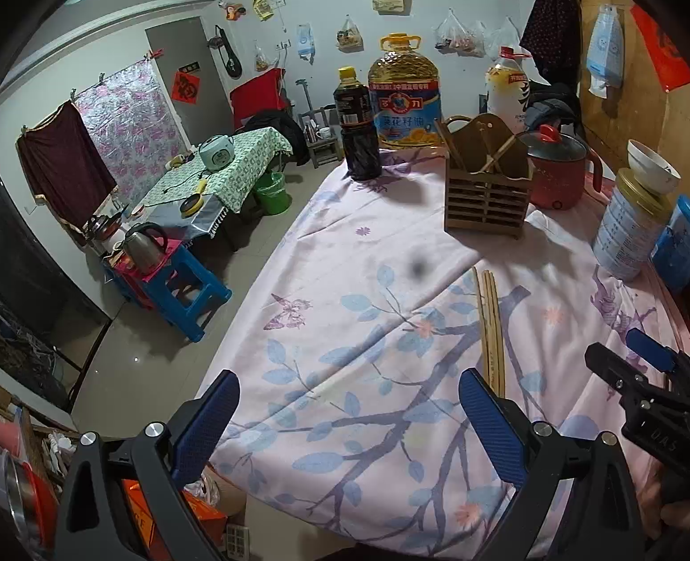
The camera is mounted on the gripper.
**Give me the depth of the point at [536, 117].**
0.706 m.

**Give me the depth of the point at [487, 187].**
0.366 m.

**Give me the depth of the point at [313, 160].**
2.345 m.

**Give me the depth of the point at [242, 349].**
0.363 m.

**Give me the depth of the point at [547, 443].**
0.054 m.

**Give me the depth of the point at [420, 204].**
0.514 m.

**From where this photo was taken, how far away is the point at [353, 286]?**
0.409 m.

